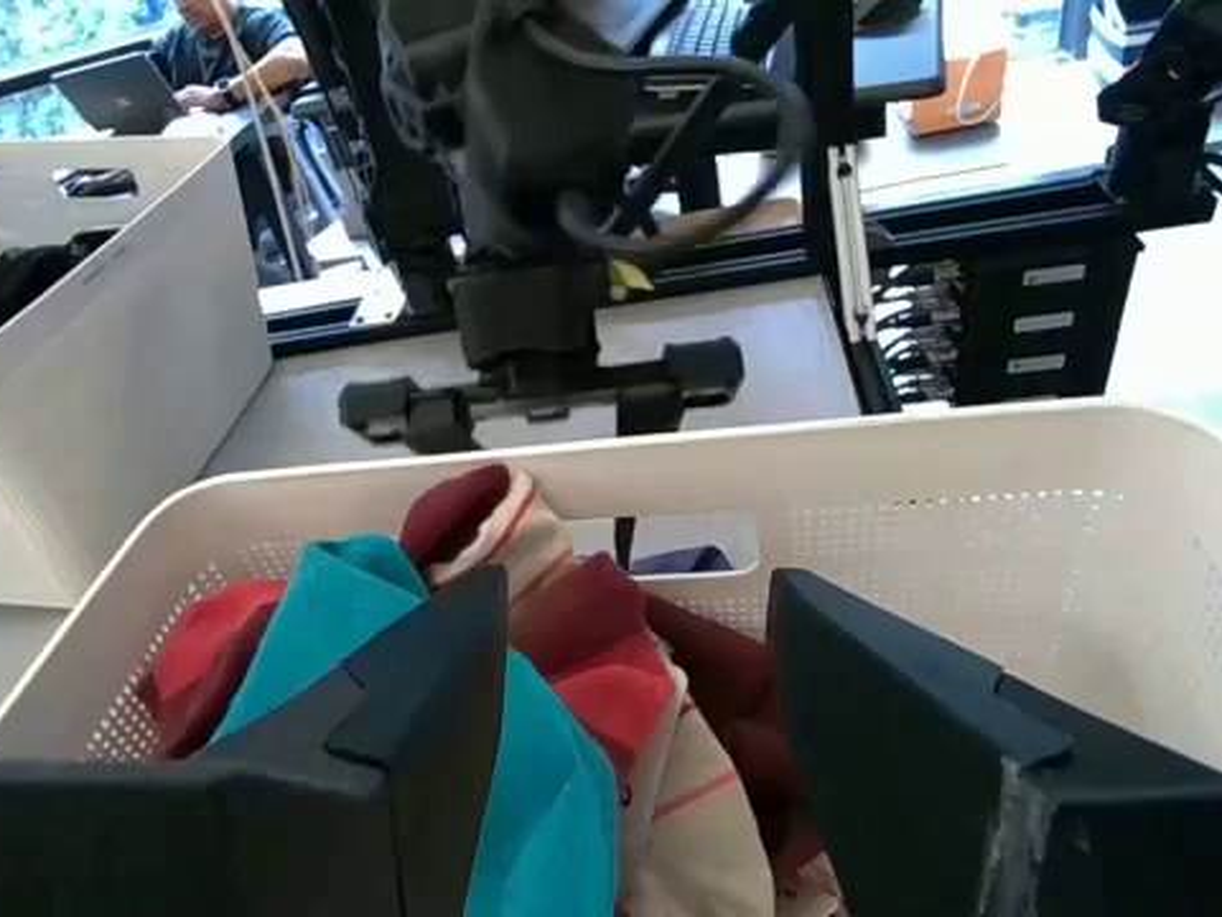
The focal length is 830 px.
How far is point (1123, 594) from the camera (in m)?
0.218
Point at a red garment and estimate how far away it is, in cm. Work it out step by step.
Location: (202, 663)
Edge pixels: (158, 740), (250, 581)
Size in pixels = √((250 − 158)² + (740 − 581)²) = 184 px
True size ≈ 5.1 cm
Depth = focal length × true size / size in pixels = 830 × 5.1 / 184 = 23.0 cm
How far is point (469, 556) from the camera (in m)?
0.230
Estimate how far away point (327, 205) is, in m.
2.511
